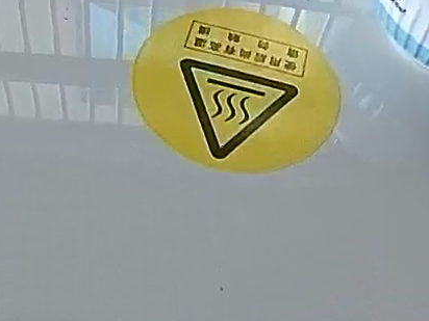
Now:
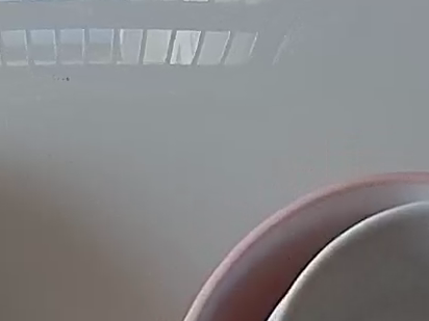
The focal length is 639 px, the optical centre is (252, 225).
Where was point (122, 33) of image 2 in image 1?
[280, 236]
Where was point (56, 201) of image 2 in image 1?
out of view
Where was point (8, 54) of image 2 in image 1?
[156, 250]
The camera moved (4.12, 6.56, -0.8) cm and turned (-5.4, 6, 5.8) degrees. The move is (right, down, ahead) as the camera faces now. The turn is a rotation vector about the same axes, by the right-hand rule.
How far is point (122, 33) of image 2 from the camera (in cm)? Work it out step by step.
In image 1: (280, 236)
Lens distortion: too large to triangulate
Depth ≈ 27.3 cm
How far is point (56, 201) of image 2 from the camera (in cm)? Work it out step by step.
In image 1: out of view, so can't triangulate
Depth ≈ 23.6 cm
